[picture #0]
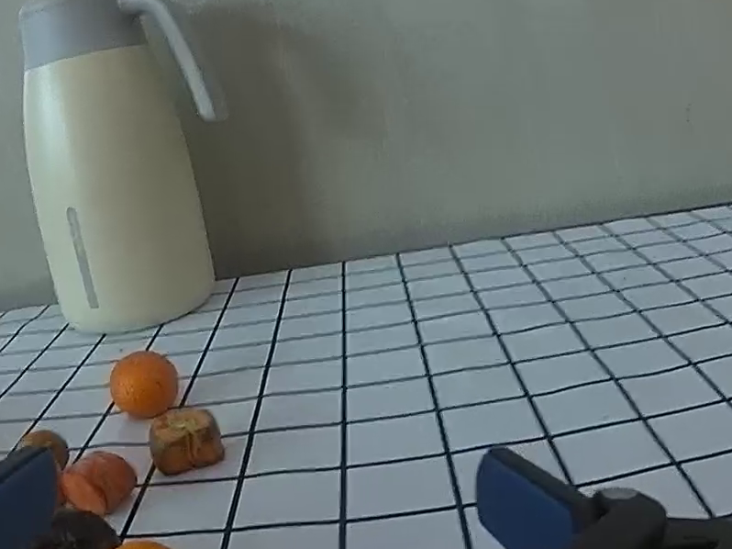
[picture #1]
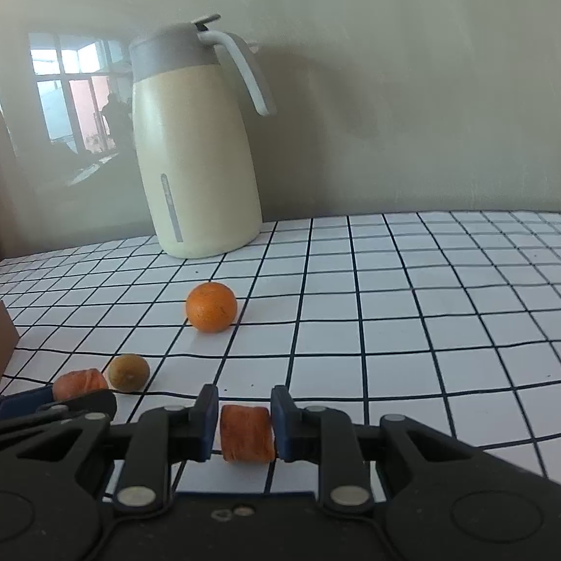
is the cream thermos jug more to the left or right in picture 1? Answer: Left.
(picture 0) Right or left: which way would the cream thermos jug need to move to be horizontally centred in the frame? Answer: Right.
